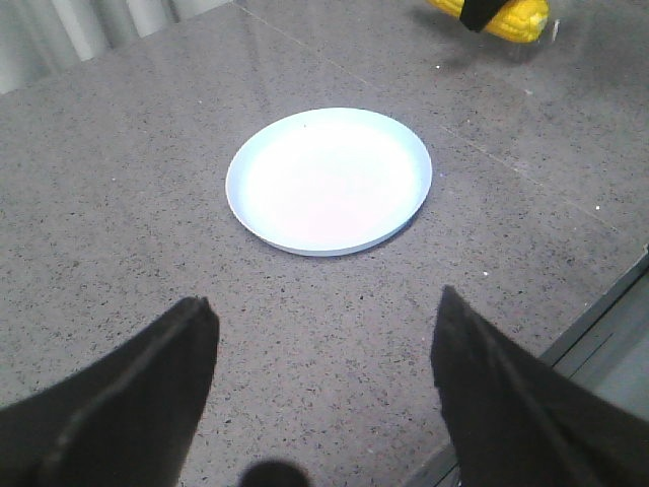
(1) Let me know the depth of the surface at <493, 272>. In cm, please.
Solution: I'd say 37.9 centimetres.
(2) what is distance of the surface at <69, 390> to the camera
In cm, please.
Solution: Estimated at 7.4 centimetres.
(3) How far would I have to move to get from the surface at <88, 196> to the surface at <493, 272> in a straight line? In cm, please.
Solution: I'd say 37.6 centimetres.
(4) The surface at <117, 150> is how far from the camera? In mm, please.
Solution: I'd estimate 526 millimetres.
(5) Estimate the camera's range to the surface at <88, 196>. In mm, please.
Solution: Maybe 482 millimetres.
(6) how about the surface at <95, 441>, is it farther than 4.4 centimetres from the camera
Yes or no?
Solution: Yes
